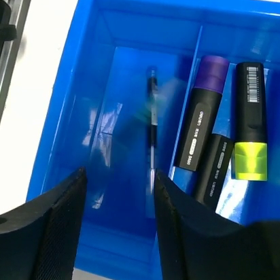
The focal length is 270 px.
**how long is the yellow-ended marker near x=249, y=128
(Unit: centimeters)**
10 cm

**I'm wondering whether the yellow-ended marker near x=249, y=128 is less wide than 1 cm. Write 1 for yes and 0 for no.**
0

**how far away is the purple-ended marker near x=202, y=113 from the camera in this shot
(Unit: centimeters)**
23 cm

